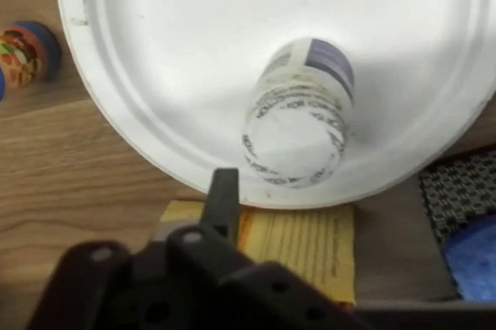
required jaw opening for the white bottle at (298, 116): 3.7 centimeters
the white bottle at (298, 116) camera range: 19.0 centimeters
